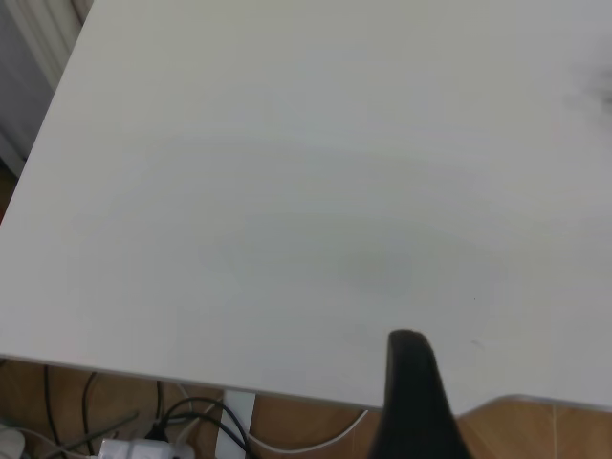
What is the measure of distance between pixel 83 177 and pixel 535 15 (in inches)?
19.28

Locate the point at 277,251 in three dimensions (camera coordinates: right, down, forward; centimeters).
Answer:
(-3.0, 1.3, 51.3)

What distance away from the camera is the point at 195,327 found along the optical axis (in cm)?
48.3

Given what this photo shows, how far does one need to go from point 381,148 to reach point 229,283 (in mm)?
193

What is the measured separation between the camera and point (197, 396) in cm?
157.6

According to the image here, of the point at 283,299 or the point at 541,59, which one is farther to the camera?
the point at 541,59

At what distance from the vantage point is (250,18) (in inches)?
25.09

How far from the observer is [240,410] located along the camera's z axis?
1532 millimetres

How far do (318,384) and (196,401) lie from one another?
120.1 cm

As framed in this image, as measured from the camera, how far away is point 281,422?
152.5 cm

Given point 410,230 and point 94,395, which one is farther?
point 94,395

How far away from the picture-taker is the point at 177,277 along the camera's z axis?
50.4 cm

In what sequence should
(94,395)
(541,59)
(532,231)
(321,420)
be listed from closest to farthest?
(532,231)
(541,59)
(321,420)
(94,395)

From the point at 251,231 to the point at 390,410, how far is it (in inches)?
17.08

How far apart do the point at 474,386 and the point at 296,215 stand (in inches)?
8.17

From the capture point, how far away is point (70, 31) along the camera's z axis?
3.247 ft

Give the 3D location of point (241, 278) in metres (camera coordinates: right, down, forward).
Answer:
(-0.061, 0.036, 0.502)

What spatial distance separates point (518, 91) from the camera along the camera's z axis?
583 mm

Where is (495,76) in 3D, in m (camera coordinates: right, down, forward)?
(0.184, -0.161, 0.592)

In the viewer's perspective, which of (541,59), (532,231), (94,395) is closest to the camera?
(532,231)

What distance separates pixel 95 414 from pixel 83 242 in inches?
48.69

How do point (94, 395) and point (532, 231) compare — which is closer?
point (532, 231)

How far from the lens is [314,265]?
505 mm
